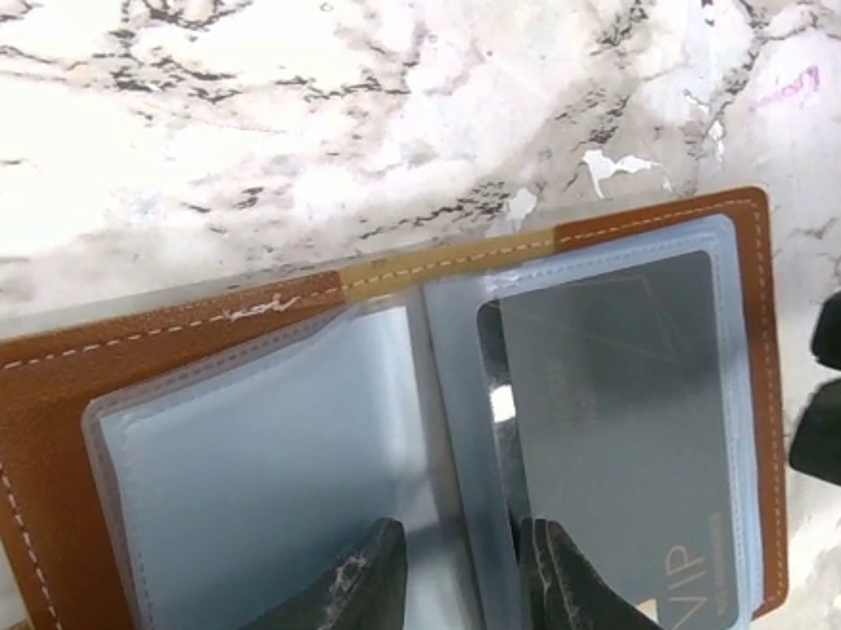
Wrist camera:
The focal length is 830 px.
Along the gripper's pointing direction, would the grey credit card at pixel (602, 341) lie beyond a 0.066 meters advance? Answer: Nope
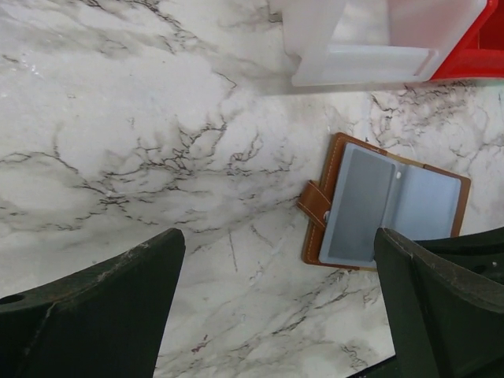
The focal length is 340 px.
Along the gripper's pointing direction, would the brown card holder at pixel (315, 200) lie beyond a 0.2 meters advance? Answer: Nope
